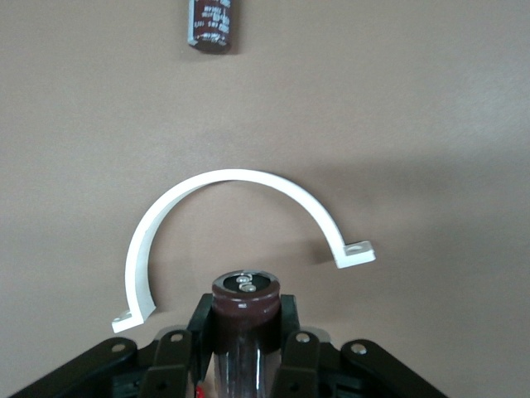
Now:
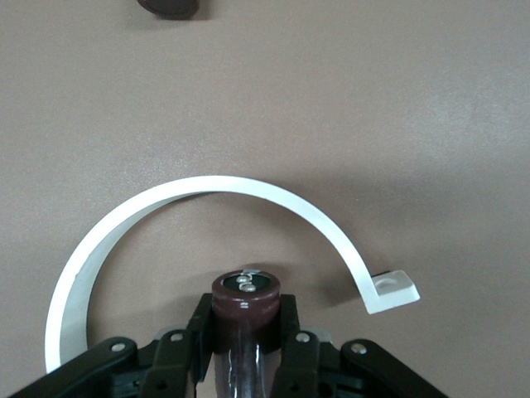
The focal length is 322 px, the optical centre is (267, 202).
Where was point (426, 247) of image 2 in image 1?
[389, 225]
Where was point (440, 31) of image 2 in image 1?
[409, 64]
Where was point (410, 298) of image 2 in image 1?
[368, 258]
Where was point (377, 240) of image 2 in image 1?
[353, 218]
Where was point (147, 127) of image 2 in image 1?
[192, 131]
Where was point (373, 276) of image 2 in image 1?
[346, 244]
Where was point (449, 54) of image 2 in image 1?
[415, 82]
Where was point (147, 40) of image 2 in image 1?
[193, 68]
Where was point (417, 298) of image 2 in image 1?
[374, 258]
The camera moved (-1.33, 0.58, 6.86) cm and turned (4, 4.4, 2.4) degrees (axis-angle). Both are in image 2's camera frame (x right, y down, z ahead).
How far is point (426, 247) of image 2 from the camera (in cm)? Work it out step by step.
Match in image 1: (389, 225)
Lens distortion: small
Without the rotation = (389, 225) rotated by (-4, -4.4, -2.4) degrees = (363, 242)
Shift in x = 363 - 426 = -63 px
Pixels from centre = 363 - 267 = 96 px
Depth = (focal length · move right - pixels from centre · move ahead) / shift = (322 · (-1.33) - 96 · 6.86) / (-63) = (-428.26 - 658.56) / (-63) = -1086.82 / (-63) = 17.3 cm
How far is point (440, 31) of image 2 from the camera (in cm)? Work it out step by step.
Match in image 1: (409, 64)
Lens distortion: small
Without the rotation = (409, 64) rotated by (-4, -4.4, -2.4) degrees = (372, 88)
Shift in x = 372 - 440 = -68 px
Pixels from centre = 372 - 267 = 105 px
Depth = (focal length · move right - pixels from centre · move ahead) / shift = (322 · (-1.33) - 105 · 6.86) / (-68) = (-428.26 - 720.3) / (-68) = -1148.56 / (-68) = 16.9 cm
